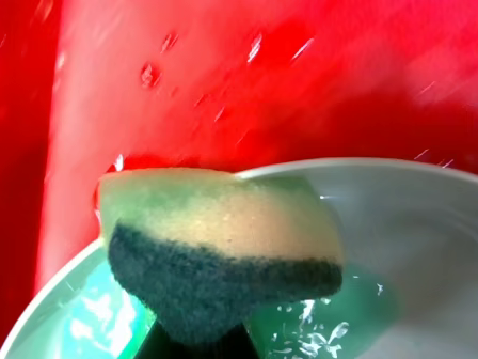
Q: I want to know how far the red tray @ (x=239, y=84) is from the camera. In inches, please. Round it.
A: 3 inches
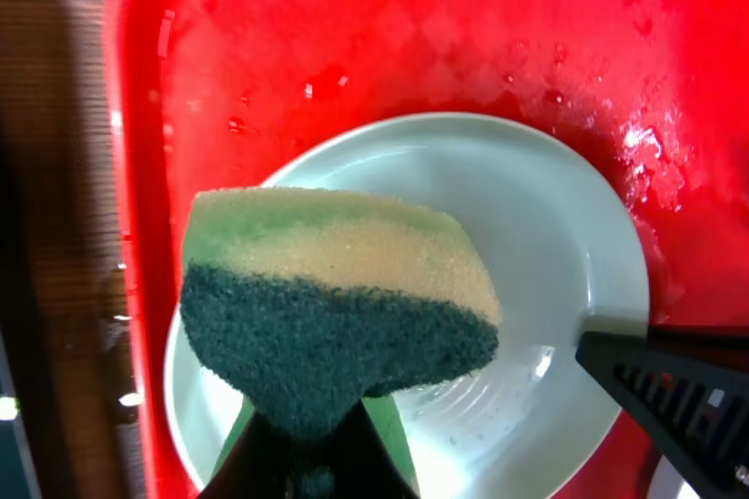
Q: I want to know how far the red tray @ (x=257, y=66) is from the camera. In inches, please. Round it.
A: 6 inches
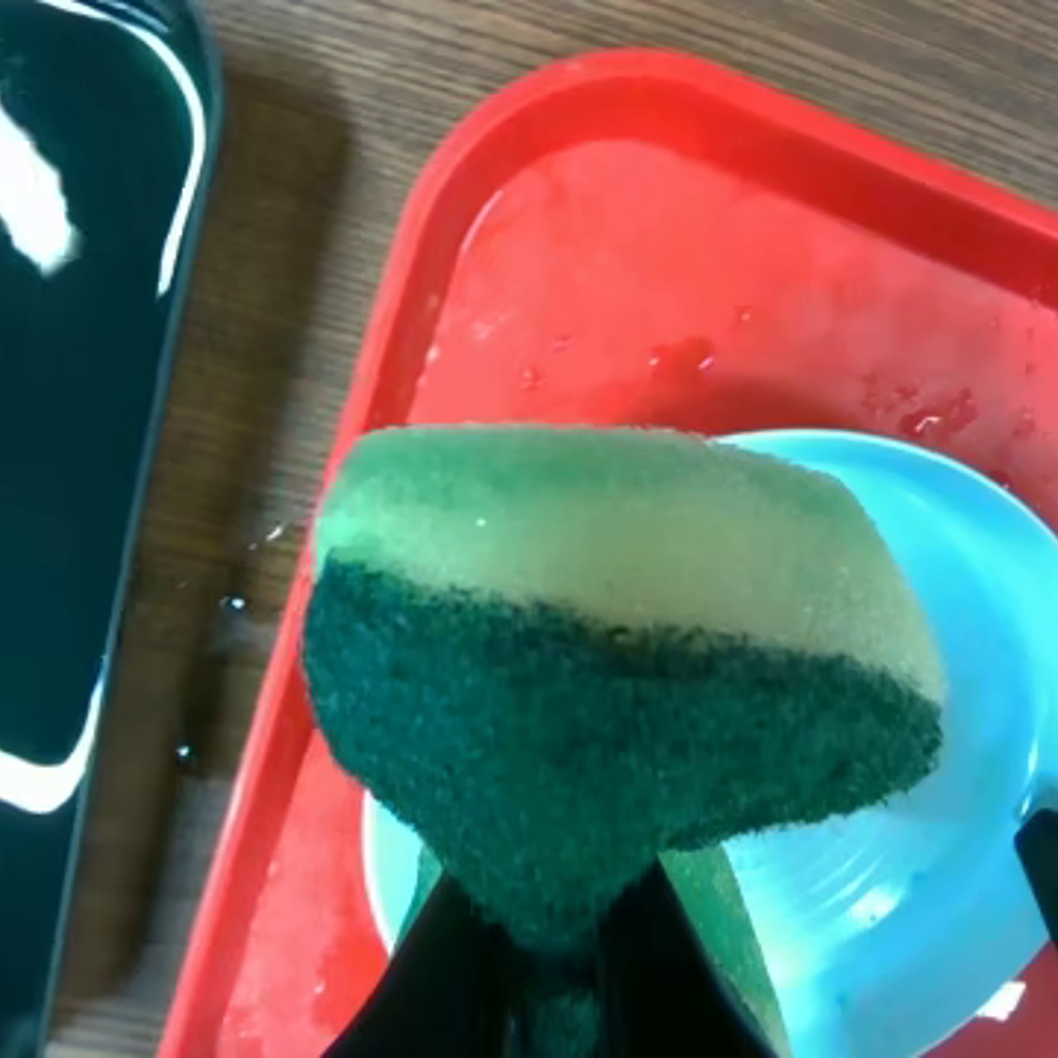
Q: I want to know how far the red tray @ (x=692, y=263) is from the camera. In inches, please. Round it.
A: 8 inches
